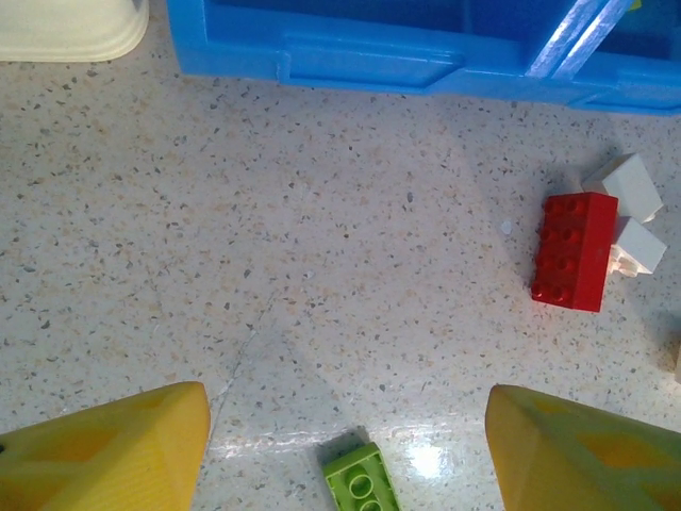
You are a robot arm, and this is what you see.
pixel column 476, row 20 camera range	20.5 cm
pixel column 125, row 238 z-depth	19.0 cm
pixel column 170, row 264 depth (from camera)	19.6 cm
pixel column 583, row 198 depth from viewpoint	22.1 cm
